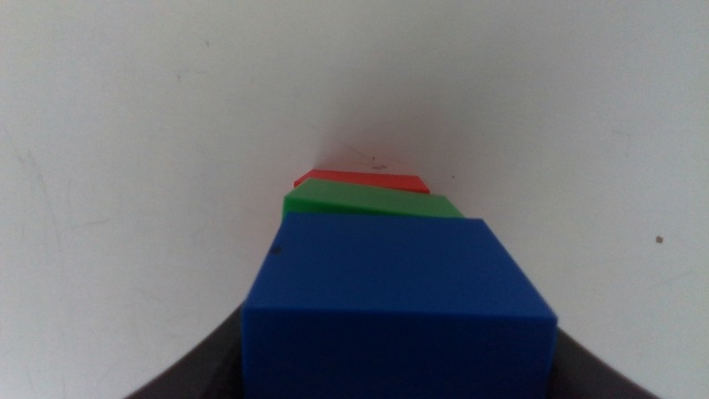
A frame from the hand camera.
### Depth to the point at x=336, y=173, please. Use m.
0.222

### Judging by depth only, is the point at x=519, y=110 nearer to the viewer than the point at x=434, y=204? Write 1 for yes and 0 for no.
0

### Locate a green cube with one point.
x=371, y=202

